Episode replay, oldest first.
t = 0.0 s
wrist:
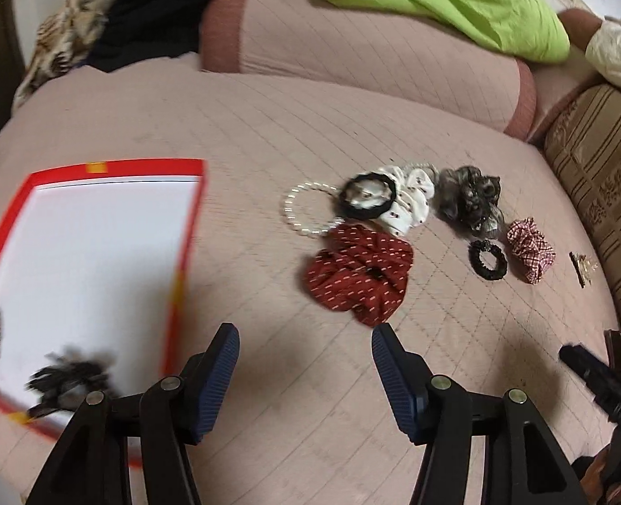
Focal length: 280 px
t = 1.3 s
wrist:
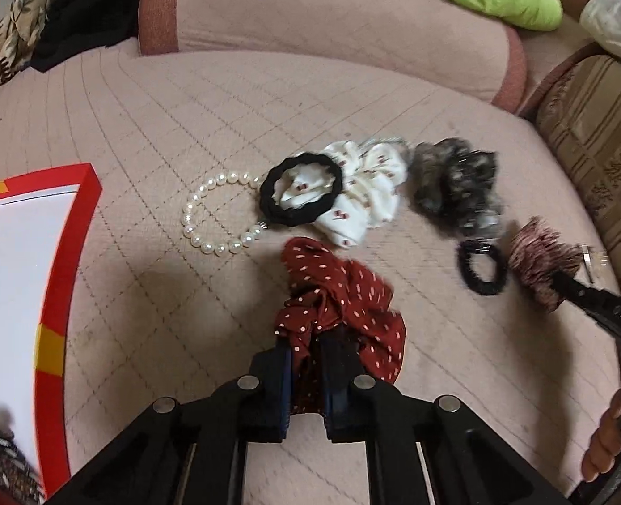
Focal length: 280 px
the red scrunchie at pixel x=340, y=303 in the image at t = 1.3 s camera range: 112 mm
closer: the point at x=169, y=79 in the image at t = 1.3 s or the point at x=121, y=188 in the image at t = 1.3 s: The point at x=121, y=188 in the image at t = 1.3 s
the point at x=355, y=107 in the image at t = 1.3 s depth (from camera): 277 mm
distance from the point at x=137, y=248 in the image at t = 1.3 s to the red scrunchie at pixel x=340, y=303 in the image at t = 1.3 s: 138 mm
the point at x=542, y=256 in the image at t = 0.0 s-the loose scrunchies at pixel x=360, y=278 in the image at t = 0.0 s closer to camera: The loose scrunchies at pixel x=360, y=278 in the image at t = 0.0 s
